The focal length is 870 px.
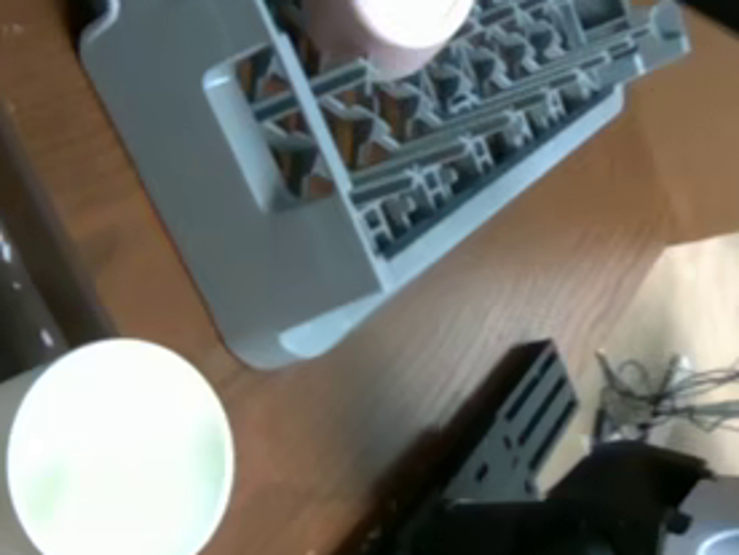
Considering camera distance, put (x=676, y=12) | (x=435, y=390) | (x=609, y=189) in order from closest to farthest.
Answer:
(x=435, y=390) → (x=676, y=12) → (x=609, y=189)

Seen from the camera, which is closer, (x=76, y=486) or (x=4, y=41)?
(x=76, y=486)

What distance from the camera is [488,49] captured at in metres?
0.619

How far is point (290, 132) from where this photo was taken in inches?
14.52

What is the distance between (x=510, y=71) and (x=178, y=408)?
1.425 feet

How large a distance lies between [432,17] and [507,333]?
10.97 inches

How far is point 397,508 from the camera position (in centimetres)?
49.2

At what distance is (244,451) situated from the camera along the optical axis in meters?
0.419

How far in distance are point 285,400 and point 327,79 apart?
15.8 centimetres

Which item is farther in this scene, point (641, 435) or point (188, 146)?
point (641, 435)

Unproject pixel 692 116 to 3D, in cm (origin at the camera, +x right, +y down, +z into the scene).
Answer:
(31.8, -15.9, 83.0)

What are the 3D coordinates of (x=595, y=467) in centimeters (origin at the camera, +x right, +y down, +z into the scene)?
(11.1, 9.3, 41.4)

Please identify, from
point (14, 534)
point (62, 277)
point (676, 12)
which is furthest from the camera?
point (676, 12)

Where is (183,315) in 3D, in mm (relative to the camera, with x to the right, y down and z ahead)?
(-83, 17, 409)

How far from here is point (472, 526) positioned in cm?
44.7

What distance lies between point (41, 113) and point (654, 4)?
55.2 centimetres

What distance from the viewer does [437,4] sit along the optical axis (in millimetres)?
389

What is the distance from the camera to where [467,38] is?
607 millimetres

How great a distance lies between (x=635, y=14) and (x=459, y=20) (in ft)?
1.316

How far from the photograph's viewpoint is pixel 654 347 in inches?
113.32

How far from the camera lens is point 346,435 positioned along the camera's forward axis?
1.550ft

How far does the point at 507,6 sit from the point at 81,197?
0.384 m

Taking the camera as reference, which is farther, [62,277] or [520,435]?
[520,435]
